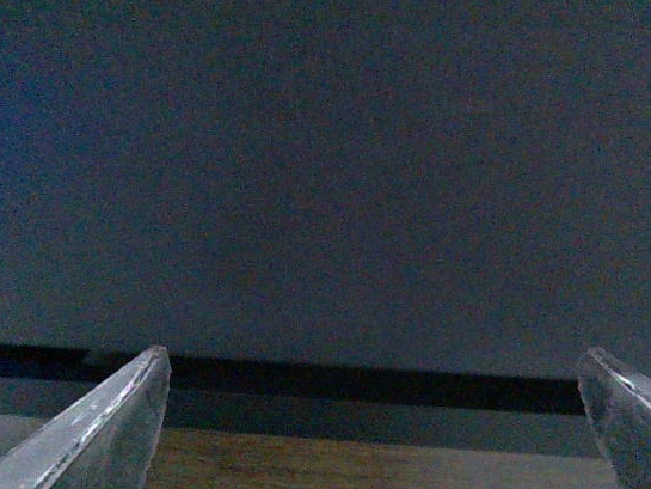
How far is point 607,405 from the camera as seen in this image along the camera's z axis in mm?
90

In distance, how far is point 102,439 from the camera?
74mm

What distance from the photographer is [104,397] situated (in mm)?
79

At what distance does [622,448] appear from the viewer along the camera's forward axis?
8.6cm

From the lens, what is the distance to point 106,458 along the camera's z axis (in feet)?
0.249

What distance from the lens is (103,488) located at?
0.075 meters

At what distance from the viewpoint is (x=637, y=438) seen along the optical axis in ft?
0.269

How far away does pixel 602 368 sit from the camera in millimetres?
92

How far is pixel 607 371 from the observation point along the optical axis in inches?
3.55
